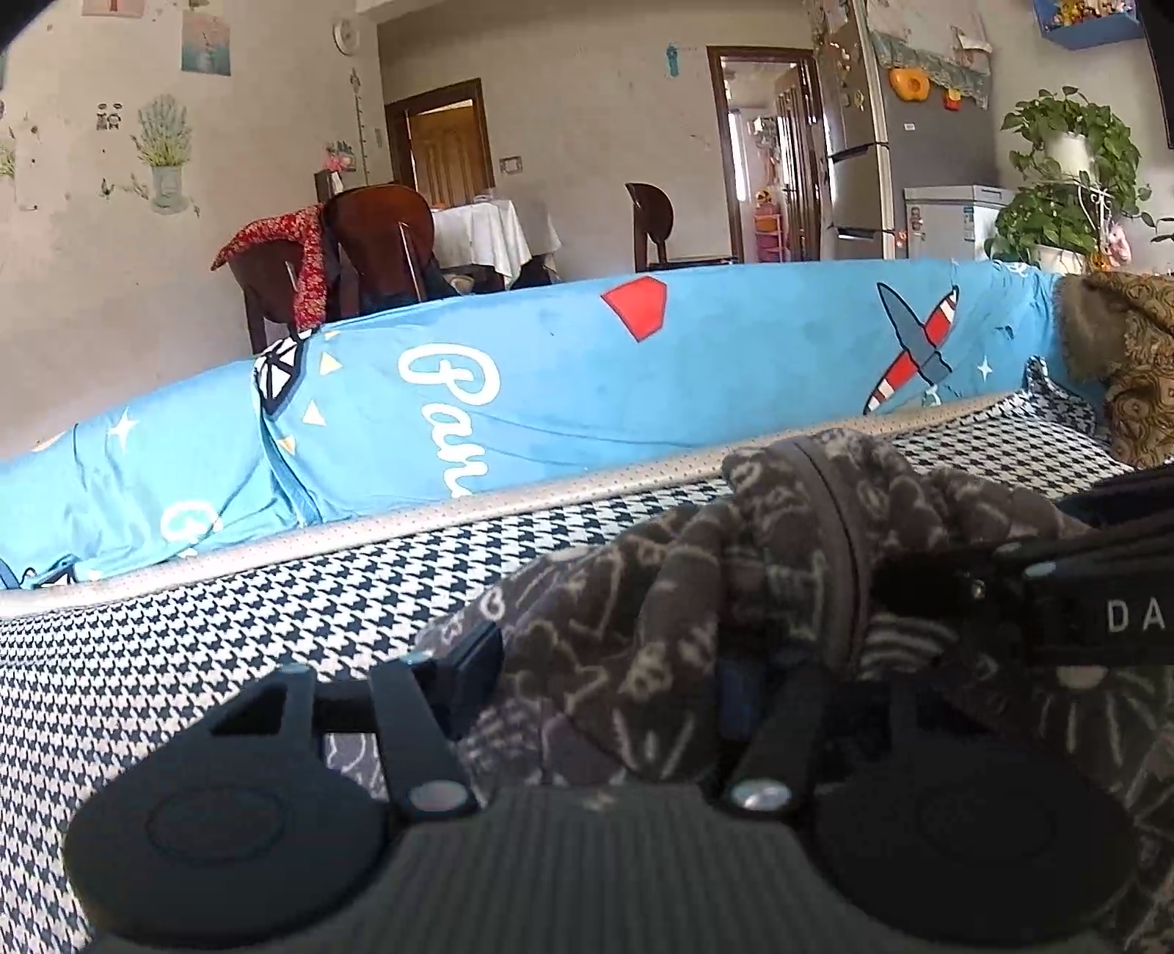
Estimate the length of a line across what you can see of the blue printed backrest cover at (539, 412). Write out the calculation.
Real size ≈ 16.8 cm
Opposite edges: (517, 291), (552, 479)
Size in the image = sqrt((552 - 517)^2 + (479 - 291)^2) = 191 px
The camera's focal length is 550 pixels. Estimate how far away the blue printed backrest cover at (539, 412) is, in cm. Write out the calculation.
Distance from the camera = focal length * real size / size in the image = 550 * 16.8 / 191 = 48.4 cm
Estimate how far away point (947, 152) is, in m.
1.443
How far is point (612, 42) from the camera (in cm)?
293.0
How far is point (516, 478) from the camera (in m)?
0.466
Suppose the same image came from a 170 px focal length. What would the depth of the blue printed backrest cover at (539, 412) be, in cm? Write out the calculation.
Distance from the camera = focal length * real size / size in the image = 170 * 16.8 / 191 = 15.0 cm
